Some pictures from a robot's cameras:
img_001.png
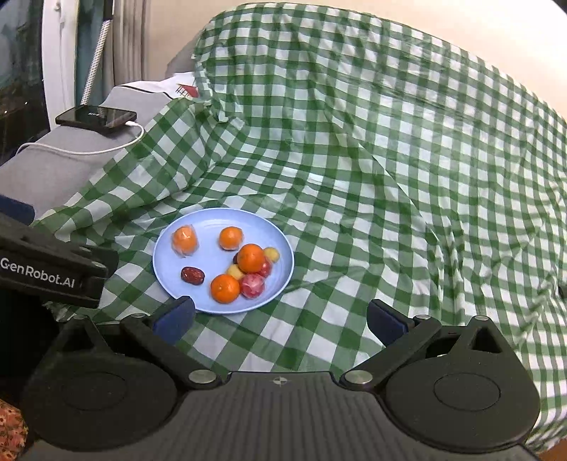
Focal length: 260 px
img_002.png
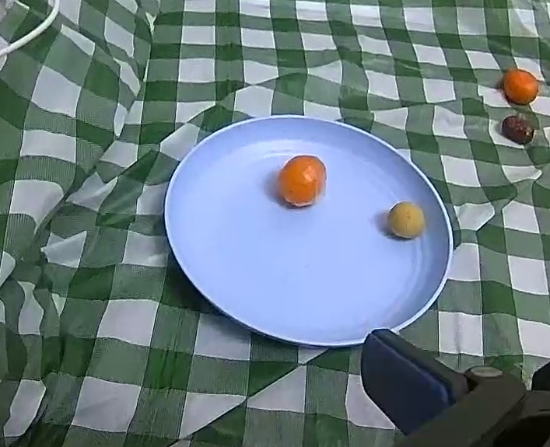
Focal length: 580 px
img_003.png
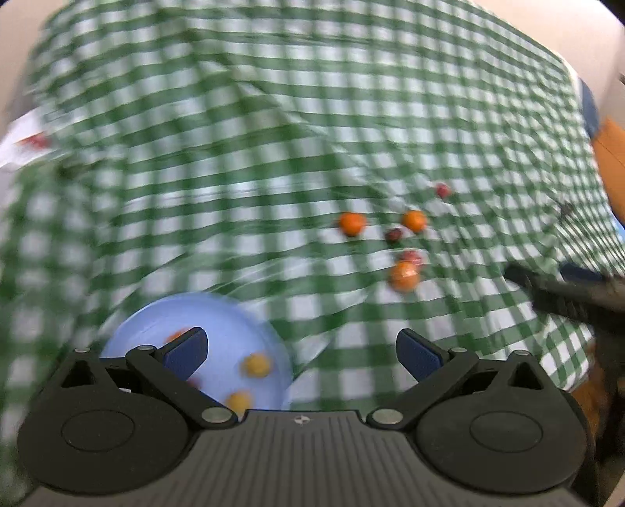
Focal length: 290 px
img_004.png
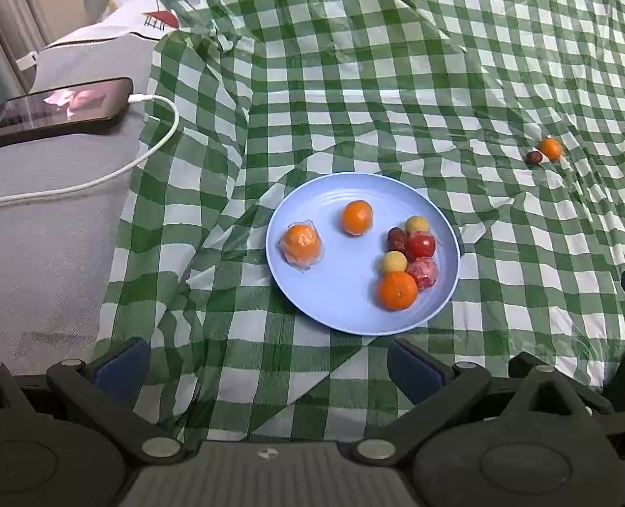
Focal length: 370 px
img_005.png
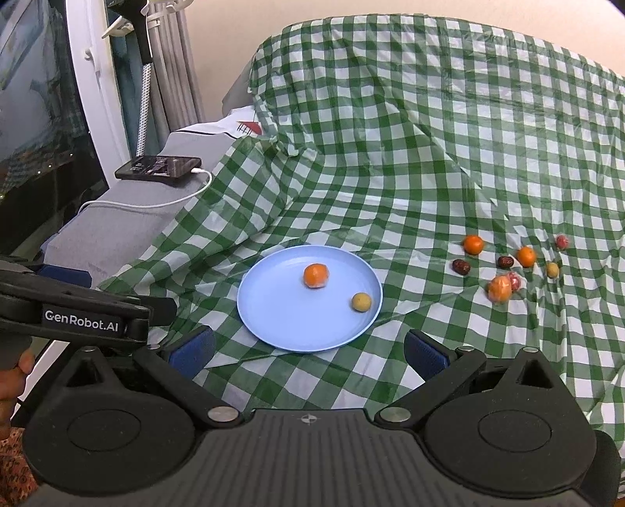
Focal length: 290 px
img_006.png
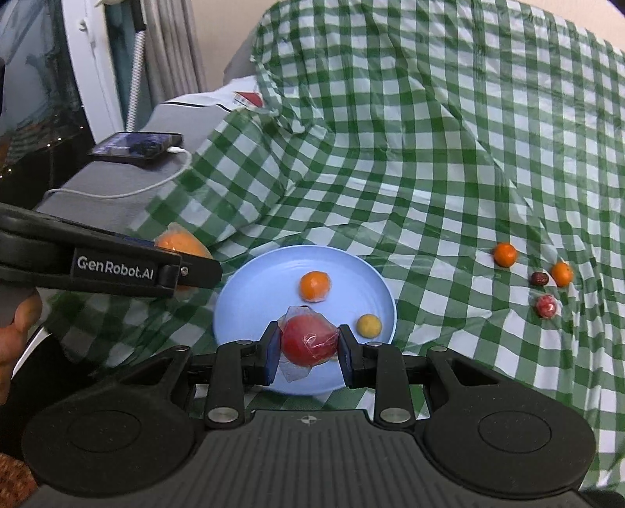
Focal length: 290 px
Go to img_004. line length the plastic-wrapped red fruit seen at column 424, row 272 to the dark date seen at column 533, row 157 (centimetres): 31.1
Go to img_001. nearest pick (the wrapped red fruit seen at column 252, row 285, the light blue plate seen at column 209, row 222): wrapped red fruit
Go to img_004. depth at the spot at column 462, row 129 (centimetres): 50.6
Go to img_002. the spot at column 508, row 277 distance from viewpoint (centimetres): 40.2
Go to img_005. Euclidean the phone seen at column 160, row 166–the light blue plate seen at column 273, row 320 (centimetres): 31.3
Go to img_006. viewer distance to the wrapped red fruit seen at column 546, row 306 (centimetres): 28.4
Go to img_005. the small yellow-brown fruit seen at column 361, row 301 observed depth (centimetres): 37.8
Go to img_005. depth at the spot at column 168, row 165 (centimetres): 43.1
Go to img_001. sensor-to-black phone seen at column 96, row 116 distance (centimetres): 33.3
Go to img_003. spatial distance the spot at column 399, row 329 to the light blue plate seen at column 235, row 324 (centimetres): 19.1
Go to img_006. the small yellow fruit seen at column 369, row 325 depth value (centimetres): 29.5
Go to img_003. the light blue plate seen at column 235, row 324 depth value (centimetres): 29.9
